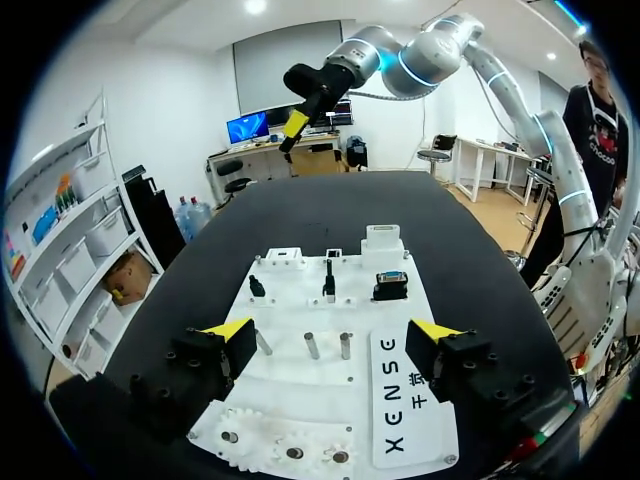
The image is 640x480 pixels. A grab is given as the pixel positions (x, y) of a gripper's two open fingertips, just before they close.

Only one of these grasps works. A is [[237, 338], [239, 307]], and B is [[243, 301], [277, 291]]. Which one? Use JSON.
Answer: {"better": "B", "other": "misses"}

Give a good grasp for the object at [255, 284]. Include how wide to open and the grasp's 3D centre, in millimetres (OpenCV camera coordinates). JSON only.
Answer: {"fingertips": [[247, 301], [272, 289]], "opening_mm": 38, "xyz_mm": [-89, 65, 253]}

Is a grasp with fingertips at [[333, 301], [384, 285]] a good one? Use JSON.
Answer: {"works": false, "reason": "finger_hits_object"}

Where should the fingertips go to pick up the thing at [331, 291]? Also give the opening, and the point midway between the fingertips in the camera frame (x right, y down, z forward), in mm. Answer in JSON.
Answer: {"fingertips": [[314, 287], [341, 284]], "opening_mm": 34, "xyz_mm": [-2, 53, 264]}

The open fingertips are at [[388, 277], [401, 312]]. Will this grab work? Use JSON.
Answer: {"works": true}

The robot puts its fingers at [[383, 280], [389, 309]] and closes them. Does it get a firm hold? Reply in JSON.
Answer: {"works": true}

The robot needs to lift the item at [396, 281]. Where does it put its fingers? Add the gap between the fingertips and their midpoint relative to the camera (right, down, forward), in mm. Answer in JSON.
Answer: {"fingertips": [[356, 297], [419, 289]], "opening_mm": 77, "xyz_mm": [69, 58, 234]}

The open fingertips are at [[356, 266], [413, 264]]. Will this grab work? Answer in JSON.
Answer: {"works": false, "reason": "misses"}

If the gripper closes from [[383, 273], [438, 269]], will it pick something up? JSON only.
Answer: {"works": false, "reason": "misses"}

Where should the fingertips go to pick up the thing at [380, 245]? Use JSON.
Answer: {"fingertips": [[352, 248], [411, 245]]}

